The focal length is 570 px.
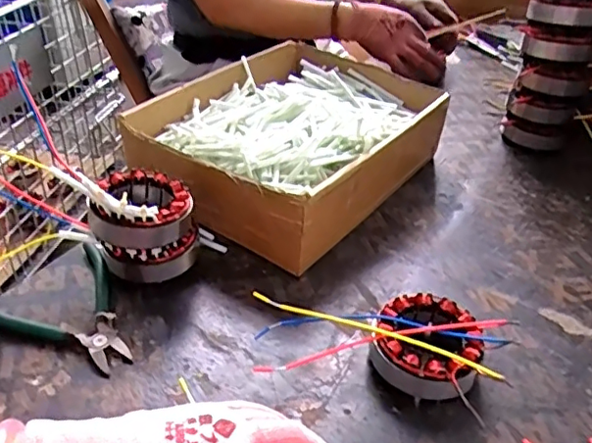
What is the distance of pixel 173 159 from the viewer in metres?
0.569

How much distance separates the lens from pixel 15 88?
1017 millimetres

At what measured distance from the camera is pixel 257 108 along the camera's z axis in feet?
2.024

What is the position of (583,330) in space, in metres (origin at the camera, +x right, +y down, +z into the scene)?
(0.255, 0.097, 0.508)

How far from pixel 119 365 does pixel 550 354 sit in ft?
1.163

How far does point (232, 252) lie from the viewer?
0.569 m

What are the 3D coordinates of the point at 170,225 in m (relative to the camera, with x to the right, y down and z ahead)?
(-0.105, 0.004, 0.476)

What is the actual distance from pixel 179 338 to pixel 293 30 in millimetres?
763

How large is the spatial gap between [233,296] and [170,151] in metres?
0.156

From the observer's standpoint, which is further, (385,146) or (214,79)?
(214,79)

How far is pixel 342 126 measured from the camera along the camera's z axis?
23.42 inches

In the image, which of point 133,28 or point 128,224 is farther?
point 133,28

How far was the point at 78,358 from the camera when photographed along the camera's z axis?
0.456 meters

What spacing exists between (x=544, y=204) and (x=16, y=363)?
57.1 centimetres

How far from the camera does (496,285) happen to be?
550 mm

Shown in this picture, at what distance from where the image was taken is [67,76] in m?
1.304

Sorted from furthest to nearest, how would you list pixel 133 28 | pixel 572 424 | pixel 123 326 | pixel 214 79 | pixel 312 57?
pixel 133 28, pixel 312 57, pixel 214 79, pixel 123 326, pixel 572 424

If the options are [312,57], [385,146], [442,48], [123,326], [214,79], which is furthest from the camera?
[442,48]

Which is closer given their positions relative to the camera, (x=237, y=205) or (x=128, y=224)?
(x=128, y=224)

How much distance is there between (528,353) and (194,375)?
0.907 feet

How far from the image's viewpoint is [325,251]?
0.576 metres

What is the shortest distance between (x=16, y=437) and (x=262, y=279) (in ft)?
0.883

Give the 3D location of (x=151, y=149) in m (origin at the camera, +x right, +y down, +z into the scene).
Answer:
(-0.143, -0.071, 0.566)
